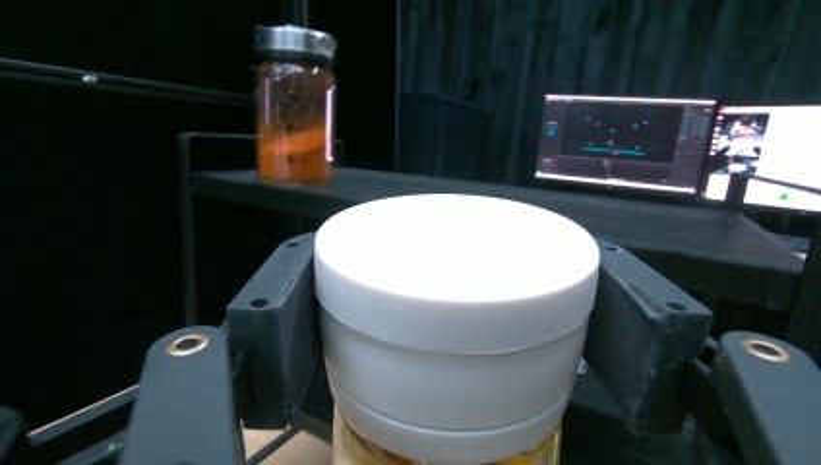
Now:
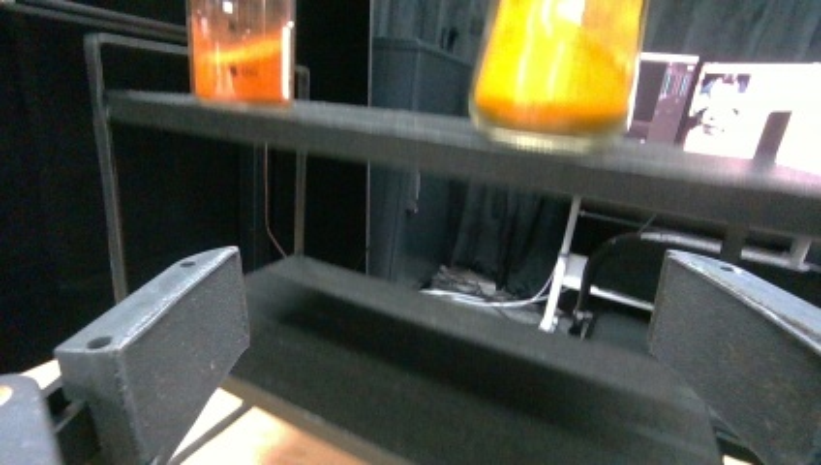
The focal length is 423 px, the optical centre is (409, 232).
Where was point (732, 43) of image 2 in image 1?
[750, 85]
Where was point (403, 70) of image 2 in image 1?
[428, 123]
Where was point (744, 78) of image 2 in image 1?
[763, 118]
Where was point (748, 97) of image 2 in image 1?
[768, 137]
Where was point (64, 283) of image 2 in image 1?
[120, 324]
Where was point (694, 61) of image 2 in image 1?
[711, 104]
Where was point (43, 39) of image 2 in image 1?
[118, 112]
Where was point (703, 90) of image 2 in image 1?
[723, 131]
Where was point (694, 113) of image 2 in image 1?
[715, 153]
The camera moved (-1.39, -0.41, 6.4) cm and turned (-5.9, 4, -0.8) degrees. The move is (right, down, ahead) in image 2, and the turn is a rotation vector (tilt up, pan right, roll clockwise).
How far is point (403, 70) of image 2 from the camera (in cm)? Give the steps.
In image 1: (428, 123)
Lens distortion: small
With the camera's turn undone = (428, 123) rotated by (5.9, -4, 0.8) degrees = (400, 75)
Disparity in y = 75 - 70 = 5 px, too small to triangulate
Depth: about 163.1 cm
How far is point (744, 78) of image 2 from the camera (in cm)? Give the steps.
In image 1: (763, 118)
Lens distortion: small
With the camera's turn undone = (763, 118) rotated by (5.9, -4, 0.8) degrees = (727, 82)
Disparity in x = 727 - 744 = -17 px
Pixels from centre = 727 - 409 = 318 px
Depth = (focal length * move right - pixels from centre * move ahead) / disparity = (423 * (-1.39) - 318 * 6.4) / (-17) = (-587.97 - 2035.2) / (-17) = -2623.17 / (-17) = 154.3 cm
